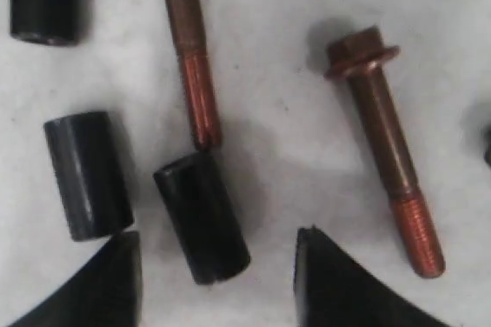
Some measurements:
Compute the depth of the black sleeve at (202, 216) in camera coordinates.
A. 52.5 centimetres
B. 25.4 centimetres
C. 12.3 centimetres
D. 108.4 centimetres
C
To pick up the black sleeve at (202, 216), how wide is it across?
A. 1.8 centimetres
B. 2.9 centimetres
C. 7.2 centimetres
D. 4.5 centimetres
A
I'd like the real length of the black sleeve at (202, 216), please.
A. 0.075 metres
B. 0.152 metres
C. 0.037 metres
C
